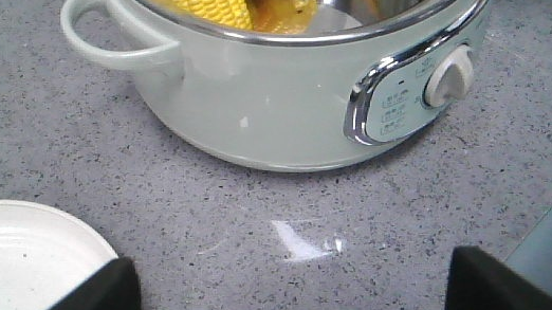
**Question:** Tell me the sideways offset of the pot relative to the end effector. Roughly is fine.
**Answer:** right by 2cm

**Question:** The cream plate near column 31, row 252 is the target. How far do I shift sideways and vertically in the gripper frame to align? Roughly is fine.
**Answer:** left by 16cm, down by 10cm

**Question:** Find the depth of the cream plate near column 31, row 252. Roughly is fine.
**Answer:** 32cm

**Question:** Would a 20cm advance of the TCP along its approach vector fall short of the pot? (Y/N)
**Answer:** N

